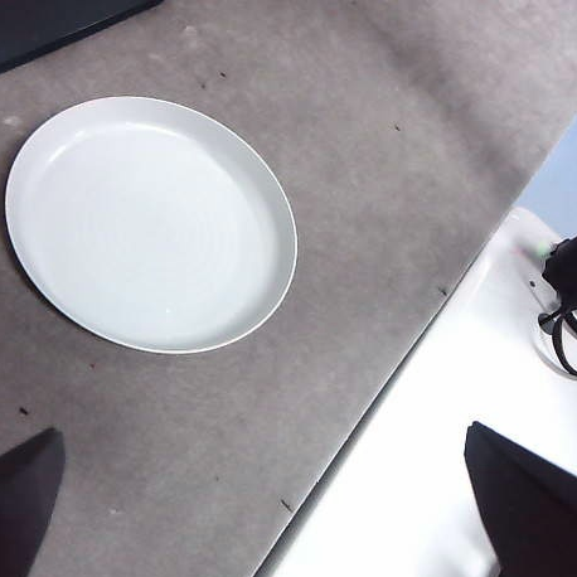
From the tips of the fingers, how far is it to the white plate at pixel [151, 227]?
approx 11.1 inches
